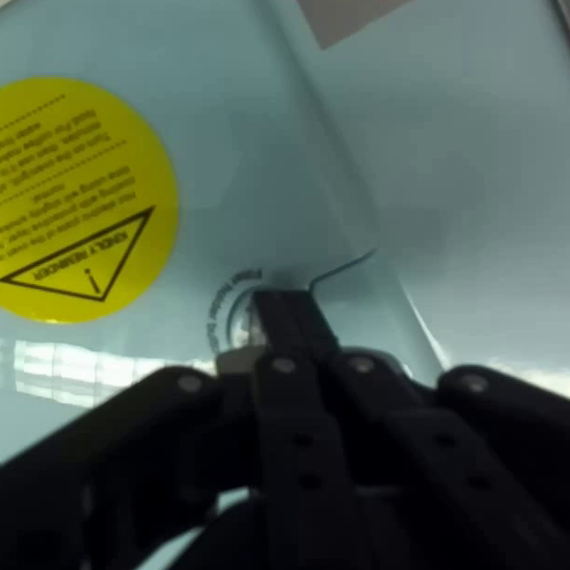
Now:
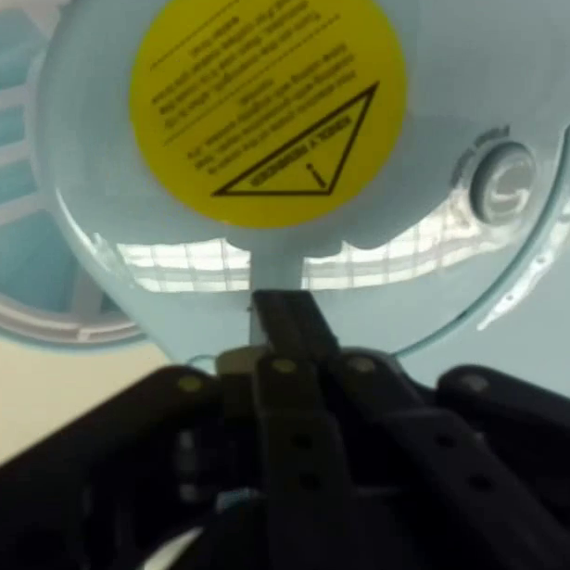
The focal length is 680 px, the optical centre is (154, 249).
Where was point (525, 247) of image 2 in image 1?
hidden
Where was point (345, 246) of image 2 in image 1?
[113, 353]
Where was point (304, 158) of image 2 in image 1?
[83, 262]
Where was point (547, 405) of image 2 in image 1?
on the gripper
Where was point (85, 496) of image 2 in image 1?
on the gripper
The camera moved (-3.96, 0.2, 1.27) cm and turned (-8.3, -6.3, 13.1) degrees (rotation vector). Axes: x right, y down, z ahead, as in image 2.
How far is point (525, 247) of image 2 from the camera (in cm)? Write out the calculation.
Match in image 1: hidden, so can't triangulate
Estimated depth ~ 17.7 cm
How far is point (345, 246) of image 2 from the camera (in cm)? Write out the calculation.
Match in image 1: (113, 353)
Lens distortion: small
Without the rotation = (113, 353) rotated by (8.3, 6.3, -13.1) degrees = (201, 252)
Parallax in x = 201 - 345 = -144 px
Pixels from centre = 201 - 154 = 47 px
Depth = (focal length * move right - pixels from centre * move ahead) / parallax = (680 * (-3.96) - 47 * 1.27) / (-144) = (-2692.8 - 59.69) / (-144) = -2752.49 / (-144) = 19.1 cm
